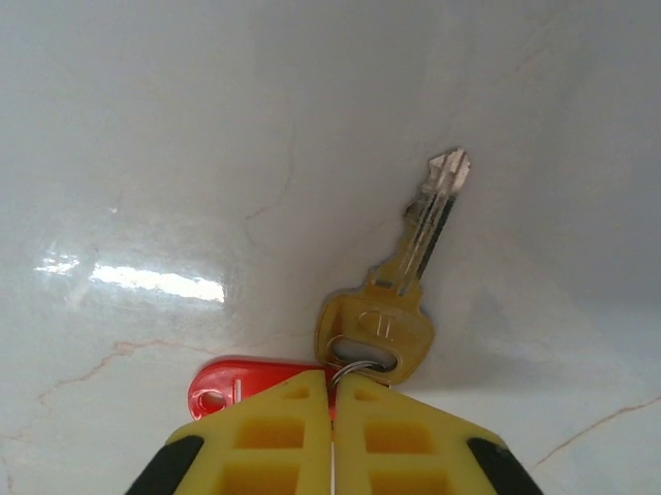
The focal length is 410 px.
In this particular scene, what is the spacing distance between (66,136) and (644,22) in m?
0.10

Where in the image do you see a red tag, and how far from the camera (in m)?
(232,387), 0.095 m

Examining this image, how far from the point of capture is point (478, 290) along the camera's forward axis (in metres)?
0.09

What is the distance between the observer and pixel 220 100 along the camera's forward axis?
0.236ft

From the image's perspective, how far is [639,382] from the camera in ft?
0.32

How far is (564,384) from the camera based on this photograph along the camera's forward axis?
97mm

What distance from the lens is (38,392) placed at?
0.329ft

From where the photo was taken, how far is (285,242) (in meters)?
0.08

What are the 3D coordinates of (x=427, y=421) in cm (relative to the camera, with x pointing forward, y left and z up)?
(6.9, -1.7, -3.0)

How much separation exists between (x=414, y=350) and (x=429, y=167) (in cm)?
4.1

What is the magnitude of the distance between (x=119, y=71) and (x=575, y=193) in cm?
8.7

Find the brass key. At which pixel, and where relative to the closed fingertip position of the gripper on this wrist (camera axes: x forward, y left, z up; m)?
(398,299), offset (-0.008, -0.013, 0.023)

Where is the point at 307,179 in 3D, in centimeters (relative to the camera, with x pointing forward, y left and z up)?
(7.7, 0.4, 1.3)

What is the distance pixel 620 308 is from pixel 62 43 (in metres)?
0.12

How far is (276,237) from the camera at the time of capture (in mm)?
82

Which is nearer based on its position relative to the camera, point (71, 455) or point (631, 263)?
point (631, 263)

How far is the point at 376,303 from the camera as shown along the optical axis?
0.283ft

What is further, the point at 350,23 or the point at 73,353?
the point at 73,353
